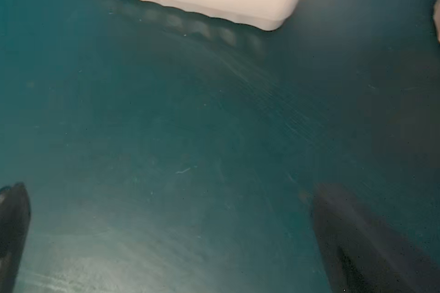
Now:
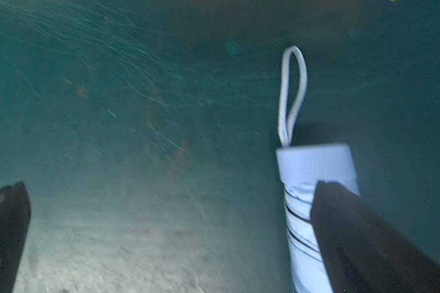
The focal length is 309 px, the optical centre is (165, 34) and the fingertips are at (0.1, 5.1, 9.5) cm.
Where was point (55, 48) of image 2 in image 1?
[283, 140]
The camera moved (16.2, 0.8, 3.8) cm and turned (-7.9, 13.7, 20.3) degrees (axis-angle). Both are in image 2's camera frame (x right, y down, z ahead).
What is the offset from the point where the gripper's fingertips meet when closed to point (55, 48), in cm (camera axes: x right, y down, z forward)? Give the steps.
In image 1: (283, 140)
Lens distortion: small
Without the rotation = (283, 140) rotated by (7.9, -13.7, -20.3) degrees = (222, 59)
Shift in x = 222 - 55 = 167 px
Pixels from centre = 222 - 165 = 57 px
Depth = (focal length · move right - pixels from centre · move ahead) / shift = (309 · 16.2 - 57 · 3.8) / 167 = (5005.8 - 216.6) / 167 = 4789.2 / 167 = 28.7 cm
Right of the camera = (x - centre x) · depth / focal length = (55 - 165) · 28.7 / 309 = -10.2 cm
Down from the camera = (y - centre y) · depth / focal length = (48 - 34) · 28.7 / 309 = 1.3 cm
Offset = (right, down, depth) - fingertips = (-10.2, 1.3, 28.7) - (0.1, 5.1, 9.5) = (-10.3, -3.8, 19.2) cm
Would the fingertips close on that exact spot? no
